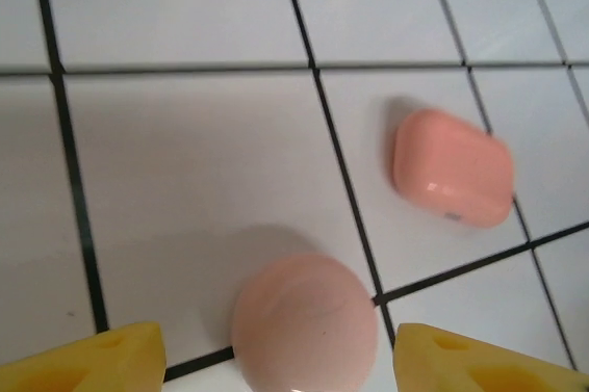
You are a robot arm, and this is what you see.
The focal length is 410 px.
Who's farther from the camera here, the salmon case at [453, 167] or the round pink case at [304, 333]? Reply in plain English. My answer is the salmon case.
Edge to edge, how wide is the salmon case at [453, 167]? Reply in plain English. Probably around 0.057m.
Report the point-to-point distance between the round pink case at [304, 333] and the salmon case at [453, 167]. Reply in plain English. Close to 0.095m.
